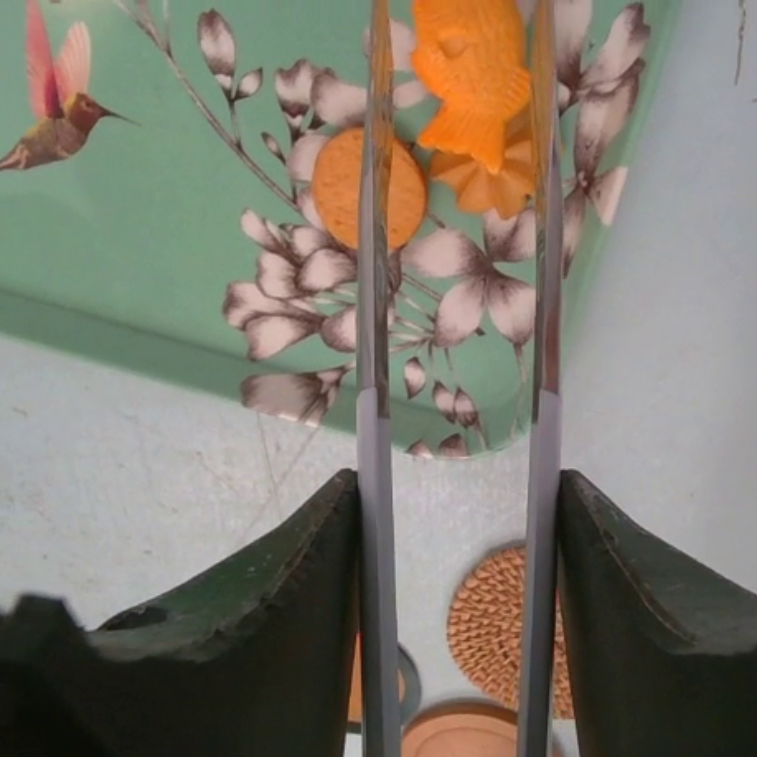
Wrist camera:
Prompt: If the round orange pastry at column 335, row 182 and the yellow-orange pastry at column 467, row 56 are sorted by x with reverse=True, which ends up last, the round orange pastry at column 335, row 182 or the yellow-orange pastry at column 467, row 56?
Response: the round orange pastry

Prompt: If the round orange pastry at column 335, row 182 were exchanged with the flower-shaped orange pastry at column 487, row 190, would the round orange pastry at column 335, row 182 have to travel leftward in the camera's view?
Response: no

